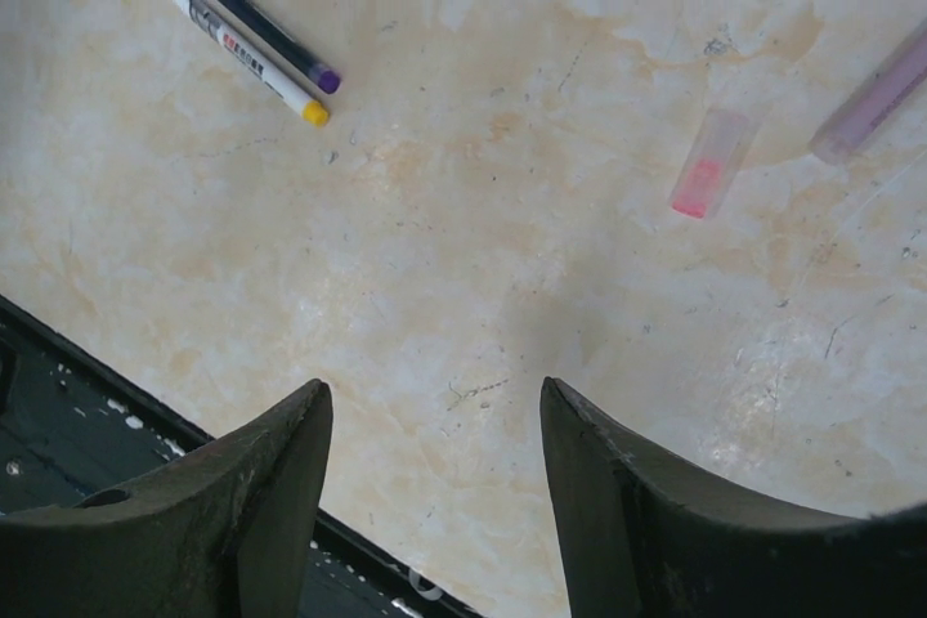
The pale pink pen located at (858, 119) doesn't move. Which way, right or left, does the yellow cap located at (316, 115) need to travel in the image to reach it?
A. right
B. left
A
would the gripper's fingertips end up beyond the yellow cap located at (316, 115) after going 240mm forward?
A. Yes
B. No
A
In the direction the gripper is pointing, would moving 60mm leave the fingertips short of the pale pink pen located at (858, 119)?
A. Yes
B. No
A
